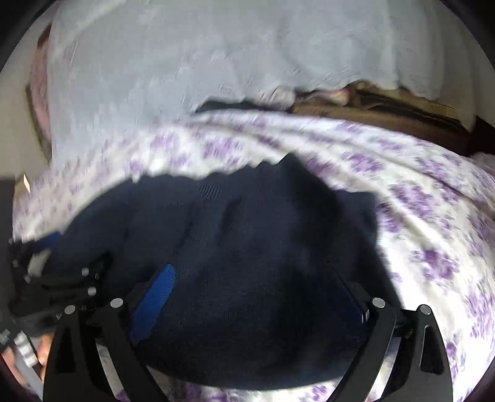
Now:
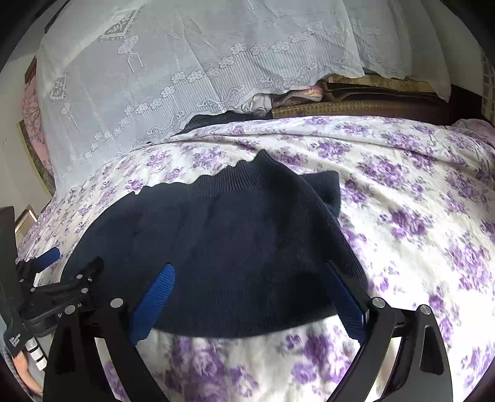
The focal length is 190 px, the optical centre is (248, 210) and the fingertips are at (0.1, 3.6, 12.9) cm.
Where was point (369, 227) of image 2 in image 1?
[403, 264]
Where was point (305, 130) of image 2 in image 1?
[337, 136]
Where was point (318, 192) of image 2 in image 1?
[352, 213]
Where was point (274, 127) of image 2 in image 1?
[302, 126]
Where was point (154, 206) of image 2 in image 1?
[154, 202]
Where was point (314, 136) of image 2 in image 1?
[346, 145]
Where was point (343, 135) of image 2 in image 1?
[377, 150]
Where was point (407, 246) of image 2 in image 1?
[436, 290]
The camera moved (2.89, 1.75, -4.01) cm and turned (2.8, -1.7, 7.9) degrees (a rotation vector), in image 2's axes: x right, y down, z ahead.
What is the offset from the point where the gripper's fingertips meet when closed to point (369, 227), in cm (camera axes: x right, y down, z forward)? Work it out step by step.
Same point in image 1: (403, 264)
Lens distortion: too large to triangulate
Depth ≈ 15.3 cm
Right of the camera ≈ 11.5 cm
Down from the camera ≈ 1.6 cm
Offset = (right, down, depth) − fingertips = (11.5, 1.6, 15.3) − (0.1, 3.6, 12.9) = (11.4, -2.0, 2.4) cm
Would the fingertips close on that exact spot? no
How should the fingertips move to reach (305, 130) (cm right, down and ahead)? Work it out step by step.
Same point in image 1: (337, 136)
Lens distortion: too large to triangulate
Depth ≈ 28.8 cm
Right of the camera ≈ 9.5 cm
Down from the camera ≈ -13.3 cm
Offset = (right, down, depth) − fingertips = (9.5, -13.3, 28.8) − (0.1, 3.6, 12.9) = (9.4, -16.9, 15.9) cm
Would the fingertips close on that exact spot? no
